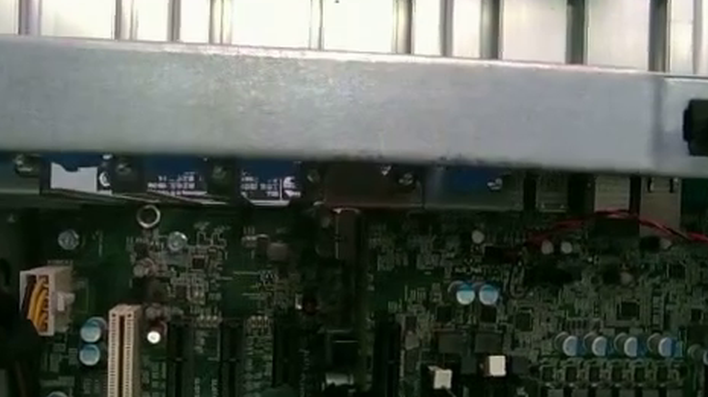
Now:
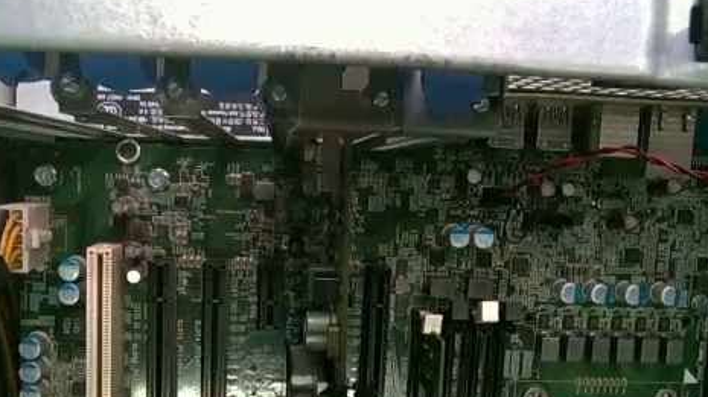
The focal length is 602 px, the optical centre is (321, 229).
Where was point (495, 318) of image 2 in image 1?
[502, 372]
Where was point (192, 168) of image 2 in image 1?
[210, 231]
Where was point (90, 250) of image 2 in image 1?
[112, 312]
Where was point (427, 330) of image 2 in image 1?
[437, 385]
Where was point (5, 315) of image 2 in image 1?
[27, 378]
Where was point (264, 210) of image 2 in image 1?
[278, 271]
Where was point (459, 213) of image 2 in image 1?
[463, 271]
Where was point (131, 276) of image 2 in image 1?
[151, 336]
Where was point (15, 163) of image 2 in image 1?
[39, 228]
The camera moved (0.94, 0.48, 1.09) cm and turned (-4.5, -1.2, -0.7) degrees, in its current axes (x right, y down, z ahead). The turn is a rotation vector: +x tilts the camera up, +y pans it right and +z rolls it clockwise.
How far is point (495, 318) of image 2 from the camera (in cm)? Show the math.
Same point in image 1: (502, 372)
Lens distortion: small
With the camera's turn undone = (502, 372) rotated by (4.5, 1.2, 0.7) degrees = (511, 326)
Shift in x = 511 - 495 = 16 px
Pixels from centre = 511 - 321 = 190 px
Depth = (focal length × move right - pixels from centre × move ahead) / shift = (602 × 0.94 - 190 × 1.09) / 16 = (565.88 - 207.1) / 16 = 358.78 / 16 = 22.4 cm
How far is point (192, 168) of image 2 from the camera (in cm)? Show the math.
Same point in image 1: (210, 231)
Lens distortion: small
With the camera's turn undone = (210, 231) rotated by (4.5, 1.2, 0.7) degrees = (223, 182)
Shift in x = 223 - 192 = 31 px
Pixels from centre = 223 - 321 = -98 px
Depth = (focal length × move right - pixels from centre × move ahead) / shift = (602 × 0.94 - (-98) × 1.09) / 31 = (565.88 - (-106.82)) / 31 = 672.7 / 31 = 21.7 cm
